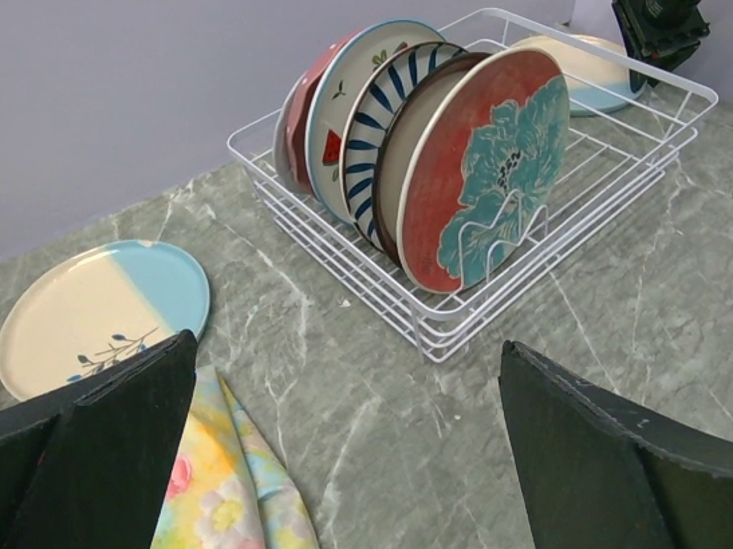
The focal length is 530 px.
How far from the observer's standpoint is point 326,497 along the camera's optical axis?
1.333 feet

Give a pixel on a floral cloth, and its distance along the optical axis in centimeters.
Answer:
(224, 512), 35.8 centimeters

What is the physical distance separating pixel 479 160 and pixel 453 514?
0.288 metres

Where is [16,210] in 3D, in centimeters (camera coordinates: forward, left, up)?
(57.9, 38.8, 7.1)

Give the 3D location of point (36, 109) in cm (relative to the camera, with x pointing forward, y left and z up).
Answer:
(53.1, 33.4, 16.8)

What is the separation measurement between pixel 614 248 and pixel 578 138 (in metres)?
0.191

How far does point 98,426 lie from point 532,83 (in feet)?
1.412

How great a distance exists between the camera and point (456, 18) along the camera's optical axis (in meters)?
0.762

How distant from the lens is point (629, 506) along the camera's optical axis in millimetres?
74

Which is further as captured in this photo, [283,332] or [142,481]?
[283,332]

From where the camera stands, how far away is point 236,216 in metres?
0.621

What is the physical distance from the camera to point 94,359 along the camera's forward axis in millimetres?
497

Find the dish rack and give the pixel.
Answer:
(440, 342)

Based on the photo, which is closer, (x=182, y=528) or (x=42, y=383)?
(x=182, y=528)

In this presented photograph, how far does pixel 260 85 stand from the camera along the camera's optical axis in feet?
2.151

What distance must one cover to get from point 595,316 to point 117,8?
55.4 centimetres

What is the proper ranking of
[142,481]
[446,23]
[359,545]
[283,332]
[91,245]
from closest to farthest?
[142,481] → [359,545] → [283,332] → [91,245] → [446,23]

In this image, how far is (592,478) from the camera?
86 mm

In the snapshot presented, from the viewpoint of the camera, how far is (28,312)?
1.771 ft
